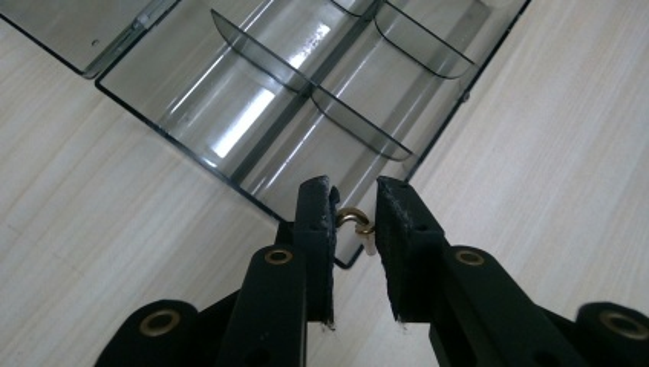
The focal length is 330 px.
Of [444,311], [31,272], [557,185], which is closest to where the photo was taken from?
[444,311]

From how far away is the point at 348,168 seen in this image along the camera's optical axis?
17.9cm

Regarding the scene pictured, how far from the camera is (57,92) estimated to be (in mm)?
171

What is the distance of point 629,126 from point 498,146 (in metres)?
0.088

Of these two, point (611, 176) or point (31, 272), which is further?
point (611, 176)

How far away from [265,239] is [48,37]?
0.155 m

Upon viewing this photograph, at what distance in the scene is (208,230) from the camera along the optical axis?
0.167 metres

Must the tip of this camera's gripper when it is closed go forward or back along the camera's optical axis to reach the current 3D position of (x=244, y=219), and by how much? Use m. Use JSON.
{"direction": "forward", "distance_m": 0.055}

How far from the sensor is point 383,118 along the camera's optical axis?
185mm

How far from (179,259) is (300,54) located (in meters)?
0.126

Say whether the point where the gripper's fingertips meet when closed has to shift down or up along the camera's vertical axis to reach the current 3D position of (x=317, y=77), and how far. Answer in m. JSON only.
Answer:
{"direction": "up", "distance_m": 0.067}

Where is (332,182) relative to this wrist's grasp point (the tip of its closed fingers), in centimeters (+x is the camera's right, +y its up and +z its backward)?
(-0.5, 0.8, -6.3)

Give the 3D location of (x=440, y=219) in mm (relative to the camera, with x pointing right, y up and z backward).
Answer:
(62, -19, -179)

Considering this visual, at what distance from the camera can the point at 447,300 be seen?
68 mm

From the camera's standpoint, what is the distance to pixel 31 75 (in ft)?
0.559

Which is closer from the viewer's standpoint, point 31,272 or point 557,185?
point 31,272

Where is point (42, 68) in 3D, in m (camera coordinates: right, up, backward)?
(-0.147, 0.060, -0.172)

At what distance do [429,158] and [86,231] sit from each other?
180mm

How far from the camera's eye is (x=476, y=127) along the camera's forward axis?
191 mm

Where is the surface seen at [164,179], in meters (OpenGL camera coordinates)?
(-0.082, 0.002, -0.169)

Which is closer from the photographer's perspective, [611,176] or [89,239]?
[89,239]

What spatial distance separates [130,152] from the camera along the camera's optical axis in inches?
6.67

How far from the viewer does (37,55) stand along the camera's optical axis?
0.565 feet

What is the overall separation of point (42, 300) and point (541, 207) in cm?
26.0

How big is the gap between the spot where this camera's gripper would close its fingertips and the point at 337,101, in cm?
6.9

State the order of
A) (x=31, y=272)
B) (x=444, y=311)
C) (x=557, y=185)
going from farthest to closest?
(x=557, y=185), (x=31, y=272), (x=444, y=311)

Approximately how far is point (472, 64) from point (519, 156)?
60mm
